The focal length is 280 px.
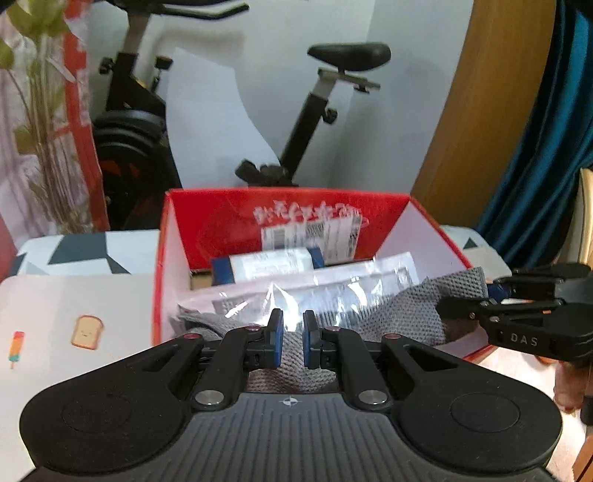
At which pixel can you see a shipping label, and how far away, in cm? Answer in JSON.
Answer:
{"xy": [311, 237], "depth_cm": 34.1}

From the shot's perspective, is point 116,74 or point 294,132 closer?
point 116,74

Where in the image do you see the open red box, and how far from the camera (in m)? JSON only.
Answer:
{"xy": [288, 219], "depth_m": 0.314}

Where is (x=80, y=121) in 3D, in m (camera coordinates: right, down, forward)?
(-0.493, -0.299, 0.453)

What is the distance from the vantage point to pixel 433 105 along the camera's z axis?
0.591 m

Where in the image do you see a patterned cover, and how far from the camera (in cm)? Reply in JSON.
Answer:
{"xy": [73, 326], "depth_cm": 24.4}

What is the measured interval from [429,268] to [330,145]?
968 mm

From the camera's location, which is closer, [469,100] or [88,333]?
[88,333]

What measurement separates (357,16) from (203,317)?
1.144 m

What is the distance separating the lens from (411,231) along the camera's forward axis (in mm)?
339

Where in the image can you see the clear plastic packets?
(326, 293)

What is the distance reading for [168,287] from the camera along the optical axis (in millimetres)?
193

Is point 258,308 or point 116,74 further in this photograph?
point 116,74

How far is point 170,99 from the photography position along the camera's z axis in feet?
2.031

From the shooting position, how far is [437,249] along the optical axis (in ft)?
0.984

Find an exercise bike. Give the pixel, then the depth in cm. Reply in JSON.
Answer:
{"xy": [322, 111], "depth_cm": 75.7}

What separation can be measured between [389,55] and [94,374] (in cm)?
85.7

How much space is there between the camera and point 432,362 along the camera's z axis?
7.1 centimetres

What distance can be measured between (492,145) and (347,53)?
1.559ft

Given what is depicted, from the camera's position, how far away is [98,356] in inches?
9.08

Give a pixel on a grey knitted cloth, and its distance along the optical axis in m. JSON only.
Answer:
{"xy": [404, 315], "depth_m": 0.220}

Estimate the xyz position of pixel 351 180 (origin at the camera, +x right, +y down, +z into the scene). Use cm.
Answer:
(24.3, -27.7, 107.4)

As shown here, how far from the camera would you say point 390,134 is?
31.42 inches
